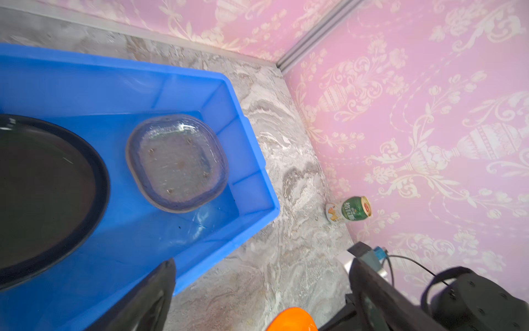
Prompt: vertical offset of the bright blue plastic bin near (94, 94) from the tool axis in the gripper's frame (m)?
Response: Up: 0.056 m.

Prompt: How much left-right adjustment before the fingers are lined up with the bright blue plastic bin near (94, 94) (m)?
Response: Left: 0.200 m.

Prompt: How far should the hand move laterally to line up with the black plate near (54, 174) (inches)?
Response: Left: 8.5 in.

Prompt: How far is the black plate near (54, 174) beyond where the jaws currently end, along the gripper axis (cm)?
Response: 10.9 cm.

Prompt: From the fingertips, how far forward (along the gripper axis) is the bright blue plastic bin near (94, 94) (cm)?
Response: 17.5 cm.

